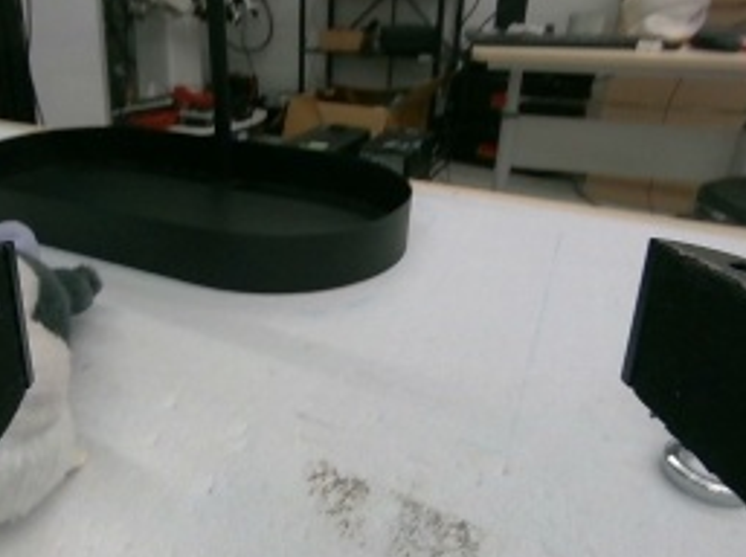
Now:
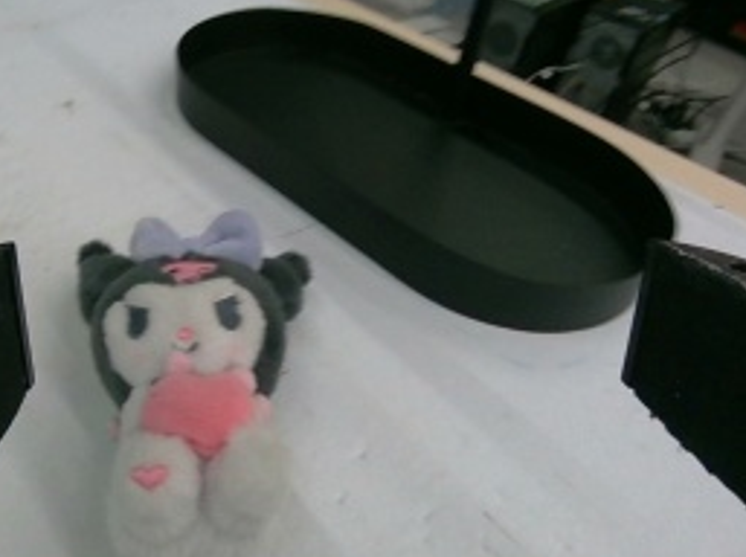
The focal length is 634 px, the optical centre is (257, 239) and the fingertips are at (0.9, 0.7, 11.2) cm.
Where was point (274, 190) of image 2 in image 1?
[64, 250]
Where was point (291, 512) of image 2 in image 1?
[105, 461]
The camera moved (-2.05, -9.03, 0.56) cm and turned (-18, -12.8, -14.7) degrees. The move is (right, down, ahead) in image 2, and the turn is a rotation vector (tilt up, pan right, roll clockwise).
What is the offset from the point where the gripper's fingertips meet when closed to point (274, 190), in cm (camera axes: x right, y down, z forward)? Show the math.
In image 1: (64, 250)
Lens distortion: small
With the camera's turn undone = (64, 250) rotated by (18, 12.8, 14.7) degrees = (234, 17)
Disparity in y = 17 - 190 = -173 px
Pixels from centre = 17 - 239 = -222 px
Depth = (focal length · move down - pixels from centre · move ahead) / disparity = (634 · (-9.03) - (-222) · 0.56) / (-173) = (-5725.02 - (-124.32)) / (-173) = -5600.7 / (-173) = 32.4 cm
Right of the camera = (x - centre x) · depth / focal length = (274 - 257) · 32.4 / 634 = 0.9 cm
Down from the camera = (y - centre y) · depth / focal length = (190 - 239) · 32.4 / 634 = -2.5 cm
From the fingertips = (right, down, depth) - fingertips = (0.9, -2.5, 32.4) - (0.9, 0.7, 11.2) = (0.0, -3.2, 21.2) cm
Between the fingers? no
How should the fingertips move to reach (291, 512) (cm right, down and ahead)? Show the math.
In image 1: (105, 461)
Lens distortion: small
With the camera's turn undone = (105, 461) rotated by (18, 12.8, 14.7) degrees = (230, 227)
Disparity in y = 227 - 512 = -285 px
Pixels from centre = 227 - 239 = -12 px
Depth = (focal length · move down - pixels from centre · move ahead) / disparity = (634 · (-9.03) - (-12) · 0.56) / (-285) = (-5725.02 - (-6.72)) / (-285) = -5718.3 / (-285) = 20.1 cm
Right of the camera = (x - centre x) · depth / focal length = (291 - 257) · 20.1 / 634 = 1.1 cm
Down from the camera = (y - centre y) · depth / focal length = (512 - 239) · 20.1 / 634 = 8.7 cm
From the fingertips = (right, down, depth) - fingertips = (1.1, 8.7, 20.1) - (0.9, 0.7, 11.2) = (0.2, 8.0, 8.9) cm
Between the fingers? no
